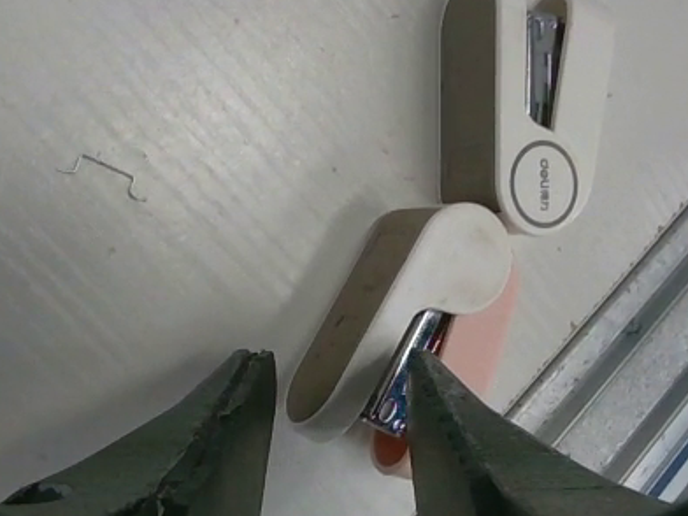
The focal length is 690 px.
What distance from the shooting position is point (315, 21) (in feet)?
0.560

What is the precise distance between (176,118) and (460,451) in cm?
10.5

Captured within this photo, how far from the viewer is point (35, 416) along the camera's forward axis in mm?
147

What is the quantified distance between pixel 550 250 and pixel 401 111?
6.1 cm

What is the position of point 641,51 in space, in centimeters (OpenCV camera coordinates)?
(9.1, -6.3, 21.3)

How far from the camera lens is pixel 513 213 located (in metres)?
0.163

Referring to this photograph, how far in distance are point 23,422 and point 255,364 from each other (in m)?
0.057

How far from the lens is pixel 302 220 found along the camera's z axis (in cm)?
17.1

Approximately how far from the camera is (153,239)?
0.157 m

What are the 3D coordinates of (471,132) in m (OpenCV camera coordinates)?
(0.031, -0.031, 0.171)

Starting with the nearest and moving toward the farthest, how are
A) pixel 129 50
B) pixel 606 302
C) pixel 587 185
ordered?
pixel 129 50 < pixel 587 185 < pixel 606 302

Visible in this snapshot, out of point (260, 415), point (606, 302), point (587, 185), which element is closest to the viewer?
point (260, 415)

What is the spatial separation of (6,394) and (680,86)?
21.1 cm

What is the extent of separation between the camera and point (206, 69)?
0.160 metres

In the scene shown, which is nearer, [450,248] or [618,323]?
[450,248]

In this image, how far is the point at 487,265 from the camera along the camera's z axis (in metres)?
0.161

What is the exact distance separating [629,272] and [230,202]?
12.6 cm

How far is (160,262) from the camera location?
157mm

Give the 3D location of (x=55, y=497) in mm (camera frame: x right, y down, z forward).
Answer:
(-29, 24, 68)

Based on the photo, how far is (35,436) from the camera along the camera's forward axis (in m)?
0.147

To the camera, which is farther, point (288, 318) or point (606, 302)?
point (606, 302)

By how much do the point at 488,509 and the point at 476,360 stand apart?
0.103 metres

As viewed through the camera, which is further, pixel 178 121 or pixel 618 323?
pixel 618 323
